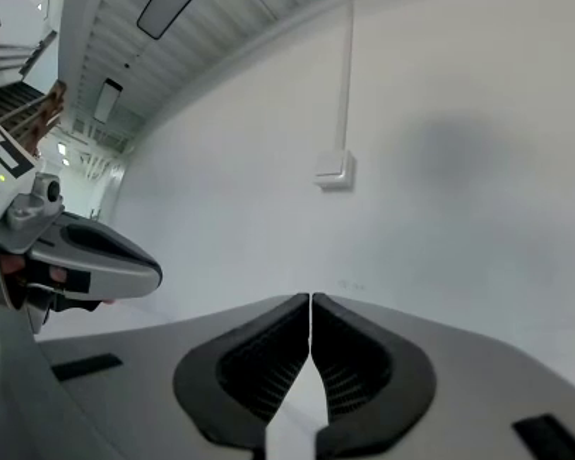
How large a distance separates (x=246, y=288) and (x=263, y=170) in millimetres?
373

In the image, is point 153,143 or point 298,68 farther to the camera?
point 153,143

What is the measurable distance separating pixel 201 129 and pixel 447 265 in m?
1.290

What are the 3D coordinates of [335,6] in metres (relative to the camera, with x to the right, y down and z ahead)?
(0.202, -1.063, 0.671)

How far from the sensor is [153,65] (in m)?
1.630

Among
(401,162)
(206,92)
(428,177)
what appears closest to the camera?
(428,177)

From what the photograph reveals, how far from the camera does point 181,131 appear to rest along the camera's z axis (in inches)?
52.86

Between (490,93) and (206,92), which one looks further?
(206,92)

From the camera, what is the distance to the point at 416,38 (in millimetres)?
409

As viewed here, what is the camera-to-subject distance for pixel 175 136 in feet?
4.589

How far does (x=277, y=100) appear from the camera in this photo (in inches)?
28.70

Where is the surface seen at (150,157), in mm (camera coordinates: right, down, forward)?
(-1268, -618, 1734)

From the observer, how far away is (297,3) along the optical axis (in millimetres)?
900

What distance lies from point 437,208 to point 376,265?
6.56 inches

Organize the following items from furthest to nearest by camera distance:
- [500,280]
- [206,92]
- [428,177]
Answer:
[206,92] → [428,177] → [500,280]

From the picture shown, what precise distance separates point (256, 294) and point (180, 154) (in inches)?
41.92

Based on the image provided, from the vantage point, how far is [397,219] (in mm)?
399

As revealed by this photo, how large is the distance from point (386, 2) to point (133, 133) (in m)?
3.886

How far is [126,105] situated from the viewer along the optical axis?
2441 millimetres

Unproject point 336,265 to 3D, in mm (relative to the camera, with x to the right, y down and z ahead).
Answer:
(108, 81, 467)

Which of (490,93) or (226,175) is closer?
(490,93)

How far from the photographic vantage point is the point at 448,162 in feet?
1.127

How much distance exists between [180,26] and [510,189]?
2191 millimetres
